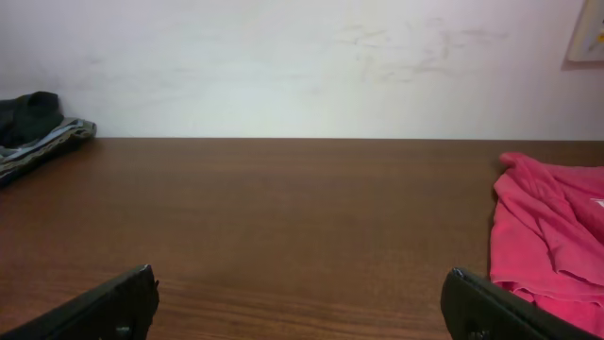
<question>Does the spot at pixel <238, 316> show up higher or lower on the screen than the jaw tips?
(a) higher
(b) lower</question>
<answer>b</answer>
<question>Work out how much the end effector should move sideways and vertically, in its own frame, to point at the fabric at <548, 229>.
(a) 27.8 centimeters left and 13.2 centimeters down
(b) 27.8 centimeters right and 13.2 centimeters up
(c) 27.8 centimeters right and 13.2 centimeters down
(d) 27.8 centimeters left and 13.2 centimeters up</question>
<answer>c</answer>
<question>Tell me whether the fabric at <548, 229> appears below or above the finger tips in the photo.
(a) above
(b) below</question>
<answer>a</answer>
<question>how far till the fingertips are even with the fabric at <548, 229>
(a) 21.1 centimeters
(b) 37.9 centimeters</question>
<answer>a</answer>
